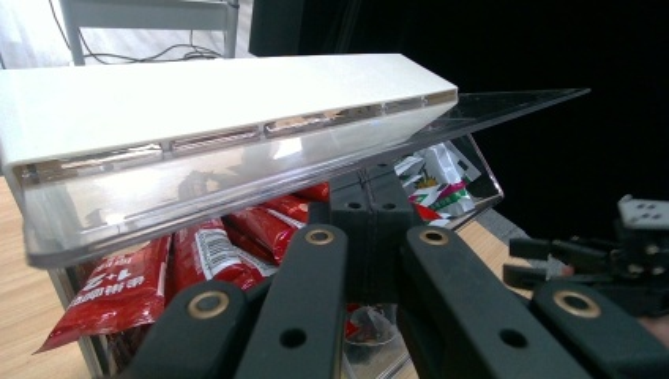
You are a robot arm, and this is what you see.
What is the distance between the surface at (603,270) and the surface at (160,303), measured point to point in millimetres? 398 mm
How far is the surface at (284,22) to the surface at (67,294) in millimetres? 2015 mm
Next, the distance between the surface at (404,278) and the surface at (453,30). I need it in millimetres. 1322 mm
